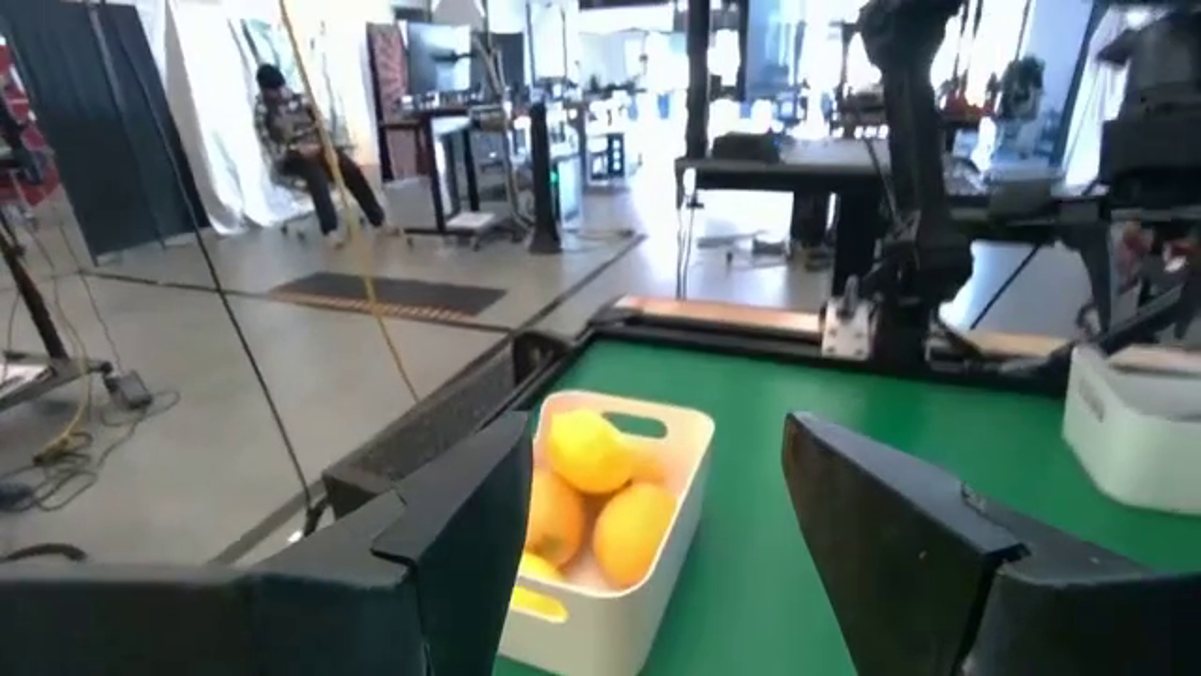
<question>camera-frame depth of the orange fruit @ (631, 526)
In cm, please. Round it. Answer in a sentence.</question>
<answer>Looking through the camera, the orange fruit @ (631, 526) is about 39 cm away.</answer>
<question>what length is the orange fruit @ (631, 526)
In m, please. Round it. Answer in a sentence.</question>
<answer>A ruler laid along the orange fruit @ (631, 526) would read about 0.07 m.</answer>
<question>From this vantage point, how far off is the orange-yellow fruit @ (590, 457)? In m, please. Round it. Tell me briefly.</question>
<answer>The orange-yellow fruit @ (590, 457) is at a depth of 0.41 m.</answer>
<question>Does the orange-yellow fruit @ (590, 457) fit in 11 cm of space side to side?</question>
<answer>yes</answer>
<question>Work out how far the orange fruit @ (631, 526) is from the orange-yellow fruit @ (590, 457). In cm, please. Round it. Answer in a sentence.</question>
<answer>Measured in 3D, the distance from the orange fruit @ (631, 526) to the orange-yellow fruit @ (590, 457) is 5 cm.</answer>
